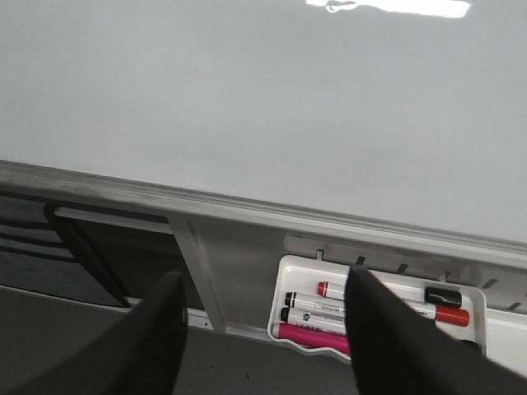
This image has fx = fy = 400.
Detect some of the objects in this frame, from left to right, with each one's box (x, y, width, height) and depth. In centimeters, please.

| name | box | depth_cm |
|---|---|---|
| white plastic tray | [268, 255, 219, 108] | 41.2 |
| pink marker | [272, 323, 79, 32] | 37.7 |
| red marker | [318, 281, 151, 46] | 38.4 |

